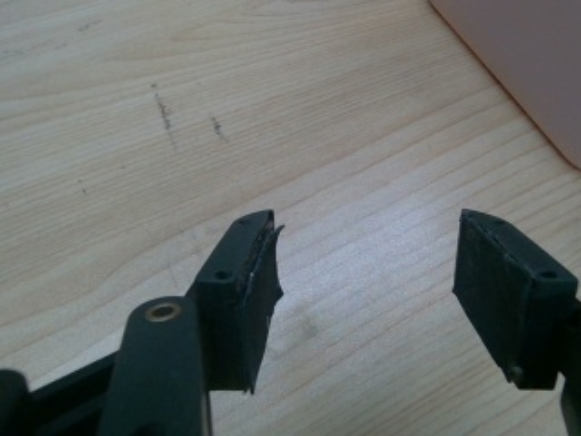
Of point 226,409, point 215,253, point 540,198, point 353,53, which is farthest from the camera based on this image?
point 353,53

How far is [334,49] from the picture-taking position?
20.3 centimetres

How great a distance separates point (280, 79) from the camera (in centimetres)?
19.8

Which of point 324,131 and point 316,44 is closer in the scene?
point 324,131

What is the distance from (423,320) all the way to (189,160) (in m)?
0.12

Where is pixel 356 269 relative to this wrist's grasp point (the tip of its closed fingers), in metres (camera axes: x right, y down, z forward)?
(0.007, 0.013, 0.045)

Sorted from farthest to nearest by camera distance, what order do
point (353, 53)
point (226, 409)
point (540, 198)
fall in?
point (353, 53) > point (540, 198) > point (226, 409)

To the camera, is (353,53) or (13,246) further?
(353,53)

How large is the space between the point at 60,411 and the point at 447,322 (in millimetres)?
126

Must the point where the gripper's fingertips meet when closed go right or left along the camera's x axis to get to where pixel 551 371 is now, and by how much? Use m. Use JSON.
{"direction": "right", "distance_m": 0.030}

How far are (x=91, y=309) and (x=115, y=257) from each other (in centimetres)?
2.2

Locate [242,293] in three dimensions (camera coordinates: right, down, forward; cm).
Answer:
(-0.9, 1.4, 7.5)

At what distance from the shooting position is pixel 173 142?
18.8 centimetres

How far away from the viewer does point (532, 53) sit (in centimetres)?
15.9

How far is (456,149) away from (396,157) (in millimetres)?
28

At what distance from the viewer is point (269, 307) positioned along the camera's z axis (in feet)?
0.31

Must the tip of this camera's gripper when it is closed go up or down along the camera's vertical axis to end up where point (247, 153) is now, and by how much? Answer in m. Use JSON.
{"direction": "up", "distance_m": 0.037}

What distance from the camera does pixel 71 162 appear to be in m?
0.19

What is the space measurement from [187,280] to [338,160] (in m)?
0.08

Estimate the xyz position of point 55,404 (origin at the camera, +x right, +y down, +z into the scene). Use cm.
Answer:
(-3.6, 2.9, 6.4)

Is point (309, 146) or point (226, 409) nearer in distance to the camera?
point (226, 409)

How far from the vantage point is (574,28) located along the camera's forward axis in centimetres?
13.7

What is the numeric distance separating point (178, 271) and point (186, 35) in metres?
0.13

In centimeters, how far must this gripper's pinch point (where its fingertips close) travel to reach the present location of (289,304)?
5.3

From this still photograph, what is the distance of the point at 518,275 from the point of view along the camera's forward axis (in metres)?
0.07

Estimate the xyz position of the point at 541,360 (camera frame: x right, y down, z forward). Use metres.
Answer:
(0.048, 0.027, 0.071)

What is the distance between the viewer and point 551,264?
6.9cm
